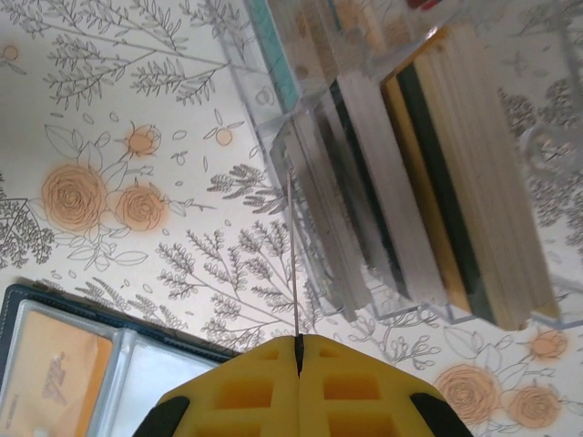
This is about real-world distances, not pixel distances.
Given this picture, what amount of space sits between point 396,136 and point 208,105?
0.393ft

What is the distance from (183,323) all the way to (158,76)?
5.72 inches

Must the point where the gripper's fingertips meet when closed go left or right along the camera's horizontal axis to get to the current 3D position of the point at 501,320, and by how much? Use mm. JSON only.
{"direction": "right", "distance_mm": 60}

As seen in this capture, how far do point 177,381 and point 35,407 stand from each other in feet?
0.292

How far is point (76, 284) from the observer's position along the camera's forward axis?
0.216 m

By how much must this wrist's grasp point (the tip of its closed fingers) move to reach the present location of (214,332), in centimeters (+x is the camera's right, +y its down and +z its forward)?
(-4.9, 3.4, 12.1)

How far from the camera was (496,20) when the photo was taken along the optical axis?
0.185m

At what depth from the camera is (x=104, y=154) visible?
0.675ft

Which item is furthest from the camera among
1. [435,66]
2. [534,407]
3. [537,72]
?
[534,407]

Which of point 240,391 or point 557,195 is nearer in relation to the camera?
point 240,391

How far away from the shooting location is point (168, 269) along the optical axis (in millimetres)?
212

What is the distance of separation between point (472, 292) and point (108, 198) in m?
0.195

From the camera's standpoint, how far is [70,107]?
20.4cm

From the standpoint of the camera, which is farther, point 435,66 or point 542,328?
point 542,328

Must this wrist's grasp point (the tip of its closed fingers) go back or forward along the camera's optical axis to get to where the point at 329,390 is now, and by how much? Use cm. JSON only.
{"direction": "back", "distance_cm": 2.2}

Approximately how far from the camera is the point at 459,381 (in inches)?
8.23

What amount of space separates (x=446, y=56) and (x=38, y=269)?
9.63 inches

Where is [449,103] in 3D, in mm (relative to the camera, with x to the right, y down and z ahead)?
(43, -32, 97)

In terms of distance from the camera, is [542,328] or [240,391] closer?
[240,391]

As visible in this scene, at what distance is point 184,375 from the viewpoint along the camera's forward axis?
8.46 inches

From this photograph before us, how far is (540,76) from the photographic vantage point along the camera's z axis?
0.187 metres

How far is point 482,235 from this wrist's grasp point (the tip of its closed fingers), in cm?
6.2

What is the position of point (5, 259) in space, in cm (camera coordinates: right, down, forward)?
(-17.9, 2.5, 21.7)

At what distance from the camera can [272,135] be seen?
0.198 meters

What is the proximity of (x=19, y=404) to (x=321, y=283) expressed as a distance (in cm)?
20.0

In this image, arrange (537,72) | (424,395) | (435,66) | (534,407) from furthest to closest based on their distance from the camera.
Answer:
(534,407), (537,72), (435,66), (424,395)

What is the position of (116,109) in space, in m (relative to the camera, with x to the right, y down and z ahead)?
(-0.102, -0.062, 0.202)
